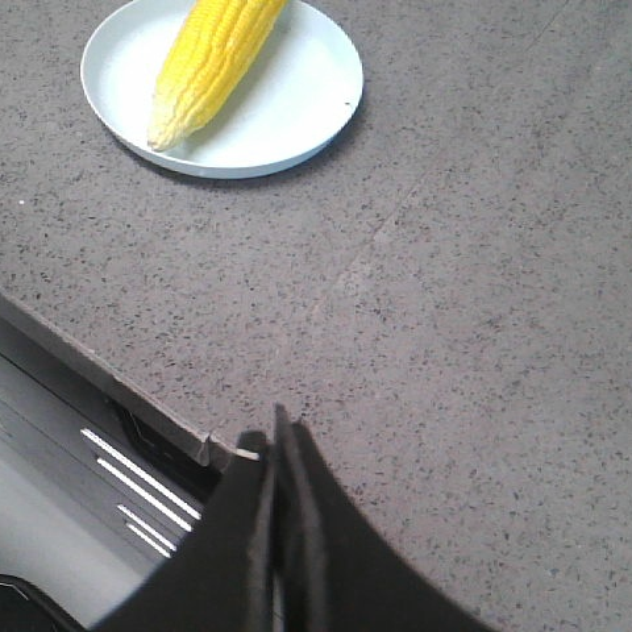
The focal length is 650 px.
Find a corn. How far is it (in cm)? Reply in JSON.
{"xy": [207, 63], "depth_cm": 38.9}
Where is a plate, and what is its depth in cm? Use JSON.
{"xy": [296, 111], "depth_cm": 43.4}
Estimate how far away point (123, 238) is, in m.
0.372
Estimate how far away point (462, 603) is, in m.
0.279
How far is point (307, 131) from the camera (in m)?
0.422
